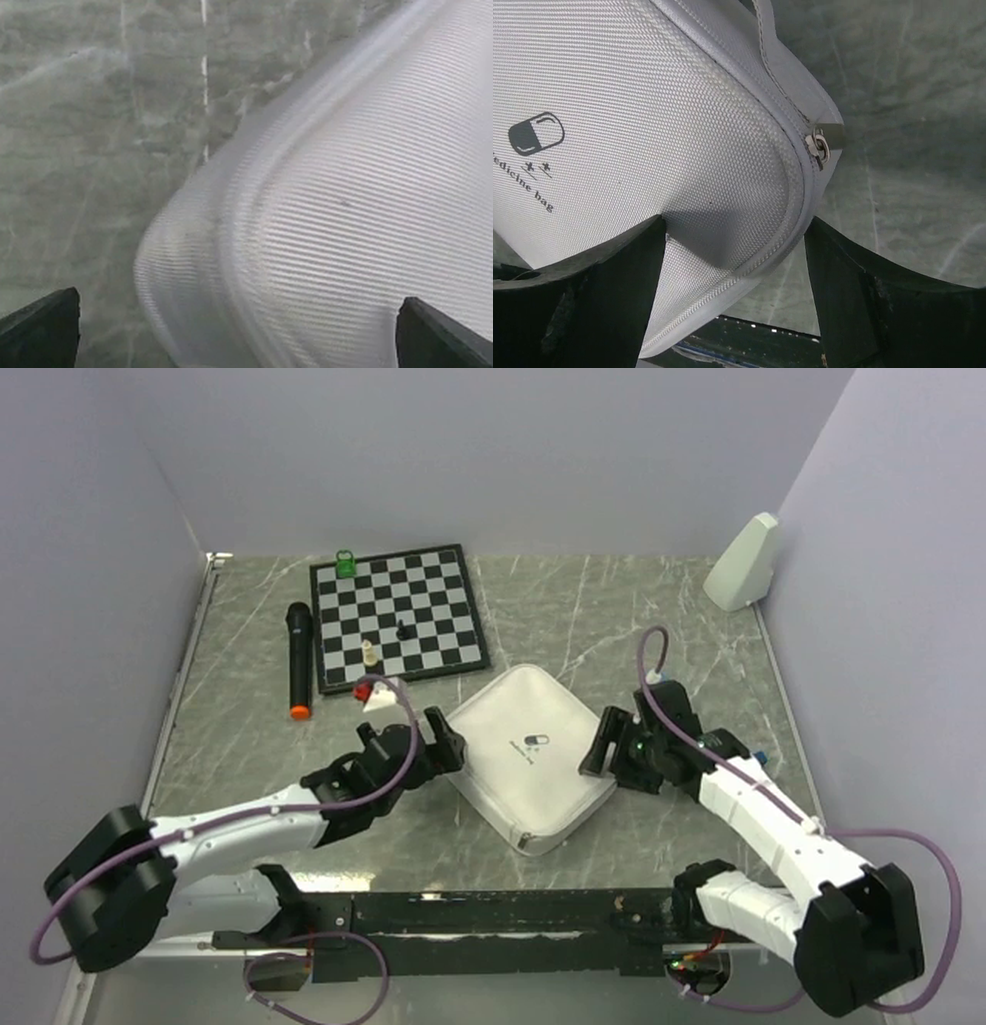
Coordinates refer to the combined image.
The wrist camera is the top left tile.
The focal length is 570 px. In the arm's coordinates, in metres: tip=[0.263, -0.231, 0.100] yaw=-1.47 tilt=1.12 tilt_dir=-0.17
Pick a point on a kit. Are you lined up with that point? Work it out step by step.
Kit: at (450, 178)
Going straight down, the gripper lands at: (236, 306)
Error right in the picture ≈ 0.070 m
Error up in the picture ≈ 0.042 m
Picture right, in the arm's axes = (cos(yaw), sin(yaw)) = (cos(-1.47), sin(-1.47)) = (0.101, -0.995)
Picture up, in the arm's axes = (-sin(yaw), cos(yaw)) = (0.995, 0.101)
Move = error right * picture right + error up * picture up = 0.070 * (0.101, -0.995) + 0.042 * (0.995, 0.101) = (0.049, -0.065) m
Target = tip + move = (0.263, -0.231) + (0.049, -0.065) = (0.312, -0.296) m
Length of the move = sqrt(0.049^2 + (-0.065)^2) = 0.081 m
Lined up (within 0.02 m)? 0.081 >= 0.02, so no
